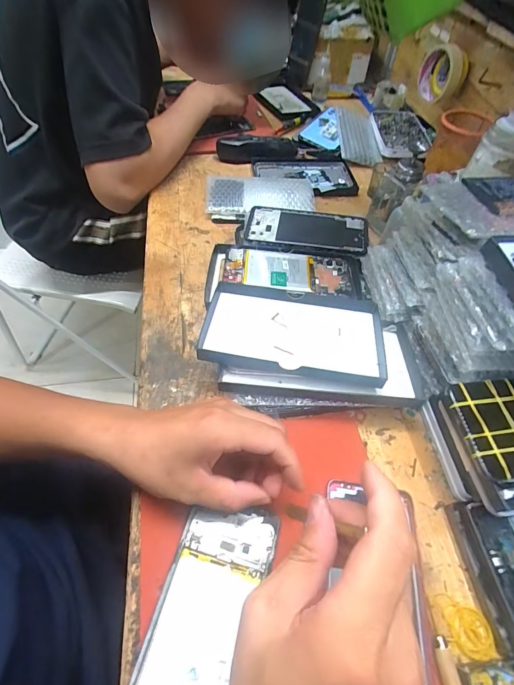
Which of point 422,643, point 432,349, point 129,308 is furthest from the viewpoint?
point 129,308

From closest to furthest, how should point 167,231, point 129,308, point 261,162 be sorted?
point 167,231
point 261,162
point 129,308

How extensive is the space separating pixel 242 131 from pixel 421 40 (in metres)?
0.368

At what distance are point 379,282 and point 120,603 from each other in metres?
0.448

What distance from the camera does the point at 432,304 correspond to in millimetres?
327

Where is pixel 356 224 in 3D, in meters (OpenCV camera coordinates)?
(0.133, -0.159, 0.458)

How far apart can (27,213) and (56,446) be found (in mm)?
522

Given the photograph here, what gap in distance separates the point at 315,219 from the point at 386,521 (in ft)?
1.297

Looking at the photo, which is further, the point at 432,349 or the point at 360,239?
the point at 360,239

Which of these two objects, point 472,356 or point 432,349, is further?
point 432,349

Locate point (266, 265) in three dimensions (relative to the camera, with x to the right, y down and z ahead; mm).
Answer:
(12, -94, 413)

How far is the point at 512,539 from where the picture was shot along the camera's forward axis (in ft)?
0.852

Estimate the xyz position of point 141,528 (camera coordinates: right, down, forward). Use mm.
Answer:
(-93, 151, 276)

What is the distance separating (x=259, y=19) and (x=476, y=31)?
0.371m

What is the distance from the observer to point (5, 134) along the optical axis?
57.4 cm

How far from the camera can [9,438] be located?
0.898 feet

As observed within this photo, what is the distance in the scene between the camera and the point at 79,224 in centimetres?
64.2

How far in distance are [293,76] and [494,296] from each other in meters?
0.653

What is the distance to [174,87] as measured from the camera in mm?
725

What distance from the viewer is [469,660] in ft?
0.786

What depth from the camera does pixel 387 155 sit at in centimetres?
60.5

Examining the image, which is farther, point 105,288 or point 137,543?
point 105,288

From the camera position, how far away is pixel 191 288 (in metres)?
0.428
